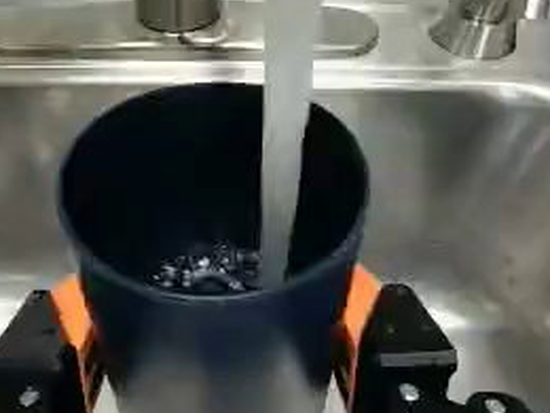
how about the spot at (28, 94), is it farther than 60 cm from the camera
no

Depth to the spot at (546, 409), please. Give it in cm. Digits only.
36.4

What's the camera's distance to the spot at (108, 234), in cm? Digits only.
13.6

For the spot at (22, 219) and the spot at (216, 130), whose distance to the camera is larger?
spot at (22, 219)

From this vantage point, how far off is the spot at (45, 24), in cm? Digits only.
31.8

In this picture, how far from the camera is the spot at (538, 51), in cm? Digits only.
34.6

